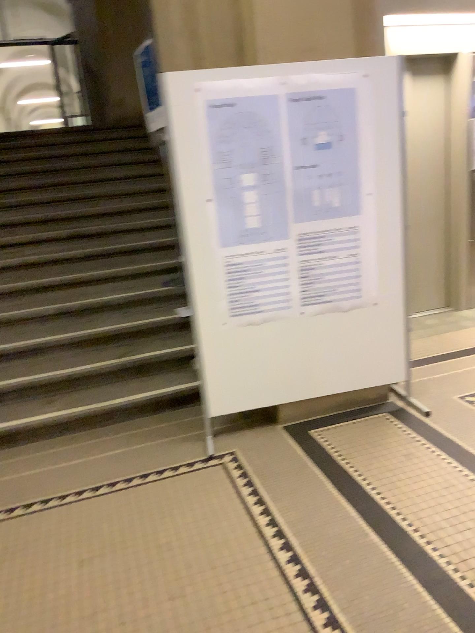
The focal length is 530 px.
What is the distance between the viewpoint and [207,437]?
2.92 m

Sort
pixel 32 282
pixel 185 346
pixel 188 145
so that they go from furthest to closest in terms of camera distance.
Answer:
pixel 32 282 > pixel 185 346 > pixel 188 145

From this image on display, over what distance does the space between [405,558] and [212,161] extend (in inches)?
77.2

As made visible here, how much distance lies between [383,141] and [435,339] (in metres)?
1.91

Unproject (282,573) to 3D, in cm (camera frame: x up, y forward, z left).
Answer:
(-96, 193, -17)

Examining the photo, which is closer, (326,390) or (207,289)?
(207,289)

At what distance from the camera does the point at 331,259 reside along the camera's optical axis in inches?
114

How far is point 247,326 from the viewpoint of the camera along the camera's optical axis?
2.88 meters

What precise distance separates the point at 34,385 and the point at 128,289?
1.09 metres

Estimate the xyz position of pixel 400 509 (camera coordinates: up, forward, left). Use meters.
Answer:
(-0.83, 2.20, -0.69)

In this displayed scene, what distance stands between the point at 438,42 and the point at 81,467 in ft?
13.5

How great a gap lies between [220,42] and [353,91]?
0.75 metres

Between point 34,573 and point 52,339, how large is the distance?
1.93 metres

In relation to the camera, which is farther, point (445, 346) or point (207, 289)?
point (445, 346)

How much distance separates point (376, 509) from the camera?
222 centimetres

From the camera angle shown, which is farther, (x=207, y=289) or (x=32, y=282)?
(x=32, y=282)

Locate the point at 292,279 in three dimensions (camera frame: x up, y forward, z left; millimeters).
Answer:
(165, 2887, -303)

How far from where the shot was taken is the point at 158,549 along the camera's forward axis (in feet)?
6.98

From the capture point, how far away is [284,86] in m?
2.64

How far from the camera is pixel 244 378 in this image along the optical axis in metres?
2.97

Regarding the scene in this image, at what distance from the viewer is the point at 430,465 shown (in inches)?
98.0

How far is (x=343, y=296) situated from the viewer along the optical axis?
9.77 ft

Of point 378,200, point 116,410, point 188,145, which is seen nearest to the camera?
point 188,145
